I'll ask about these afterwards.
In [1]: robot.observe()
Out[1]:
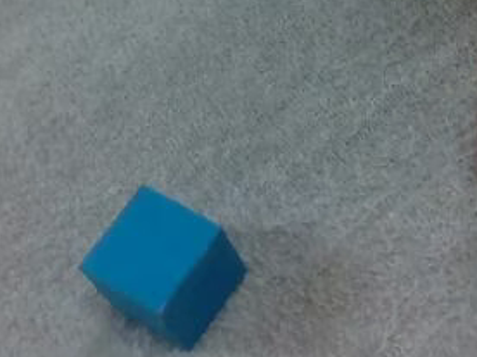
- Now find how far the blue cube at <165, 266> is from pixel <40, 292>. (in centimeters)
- 5.3 cm
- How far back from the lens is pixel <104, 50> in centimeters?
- 37.0 cm
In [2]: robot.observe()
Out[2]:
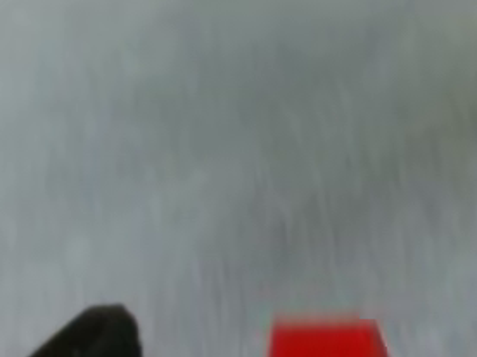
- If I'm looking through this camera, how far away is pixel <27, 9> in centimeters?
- 56.7 cm
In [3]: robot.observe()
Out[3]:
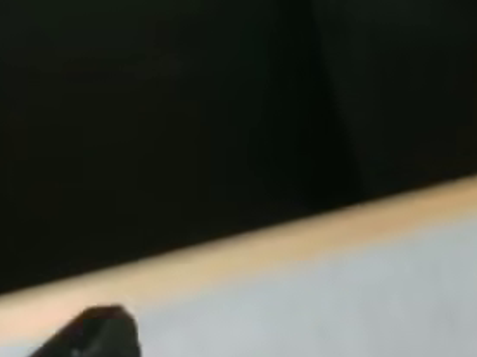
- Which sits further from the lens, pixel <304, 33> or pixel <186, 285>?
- pixel <304, 33>
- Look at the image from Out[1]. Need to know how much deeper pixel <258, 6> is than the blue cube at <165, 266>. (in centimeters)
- 7.1 cm
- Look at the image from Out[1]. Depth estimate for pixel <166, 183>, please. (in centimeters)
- 33.9 cm
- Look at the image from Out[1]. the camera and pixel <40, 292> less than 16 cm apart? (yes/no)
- no
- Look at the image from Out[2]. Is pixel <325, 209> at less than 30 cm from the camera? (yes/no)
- no
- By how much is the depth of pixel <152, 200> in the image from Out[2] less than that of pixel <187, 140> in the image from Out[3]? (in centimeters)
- 56.3 cm
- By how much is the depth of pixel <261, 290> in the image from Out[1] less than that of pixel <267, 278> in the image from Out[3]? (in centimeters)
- 34.9 cm
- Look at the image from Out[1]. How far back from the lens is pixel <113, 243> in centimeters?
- 30.2 cm
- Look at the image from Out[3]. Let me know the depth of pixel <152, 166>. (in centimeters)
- 101.9 cm
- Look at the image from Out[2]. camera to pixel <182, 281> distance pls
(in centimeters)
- 41.0 cm
